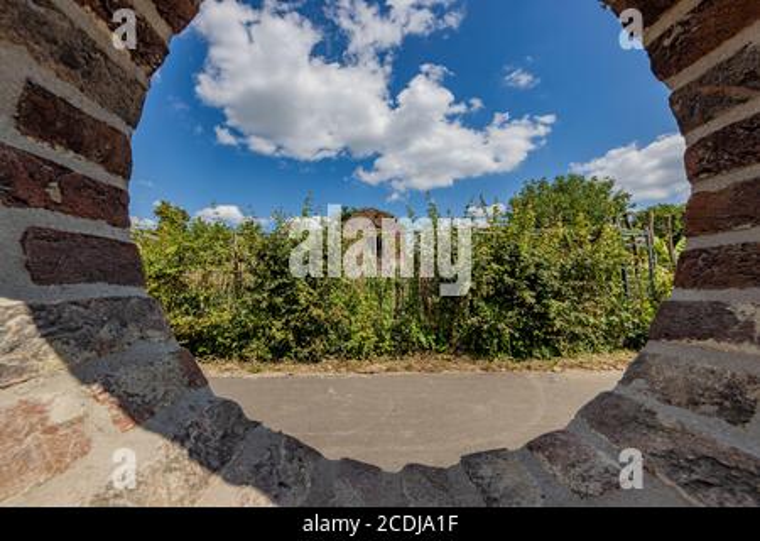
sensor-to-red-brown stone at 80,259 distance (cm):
45
